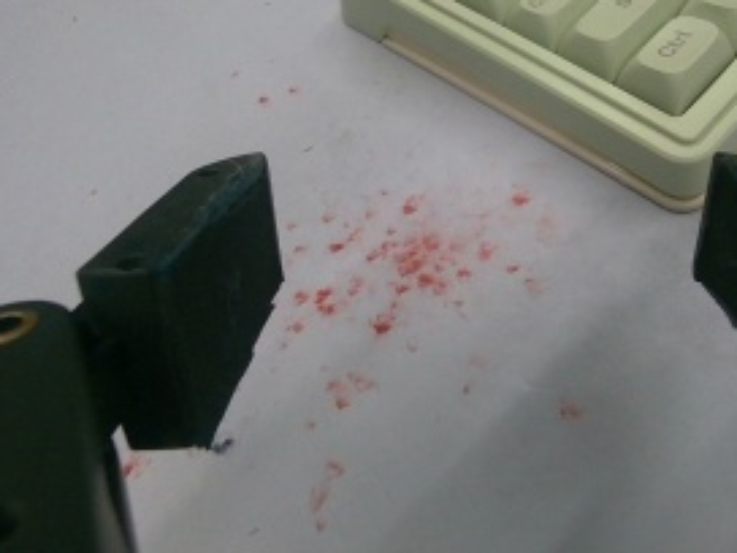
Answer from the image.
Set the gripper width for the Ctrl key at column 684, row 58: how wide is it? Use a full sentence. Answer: For the Ctrl key at column 684, row 58, the width is 0.9 inches.
